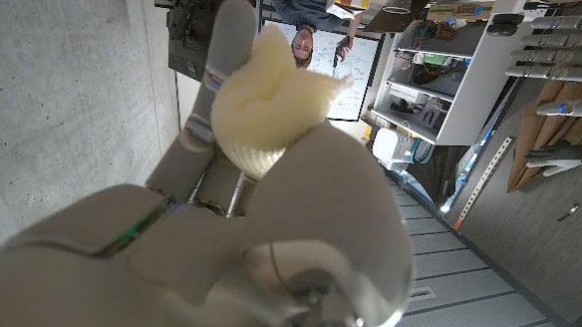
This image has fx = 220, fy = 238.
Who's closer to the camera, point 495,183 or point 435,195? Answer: point 495,183
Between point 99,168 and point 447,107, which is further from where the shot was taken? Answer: point 447,107
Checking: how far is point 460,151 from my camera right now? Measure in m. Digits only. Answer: 2.13
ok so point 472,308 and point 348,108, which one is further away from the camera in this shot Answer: point 348,108
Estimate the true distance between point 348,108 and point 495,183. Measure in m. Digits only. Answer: 1.39
